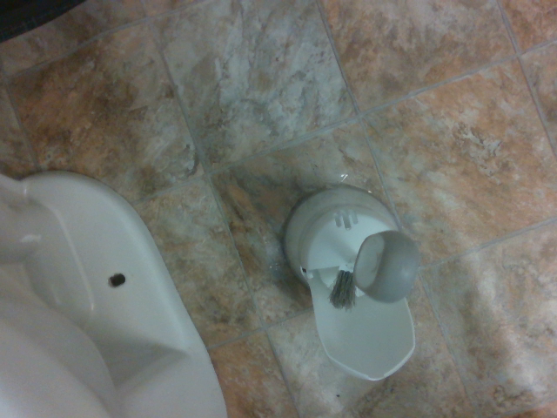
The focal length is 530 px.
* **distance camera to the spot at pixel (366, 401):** 63.1cm
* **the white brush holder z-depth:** 46.3cm
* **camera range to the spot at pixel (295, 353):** 63.4cm
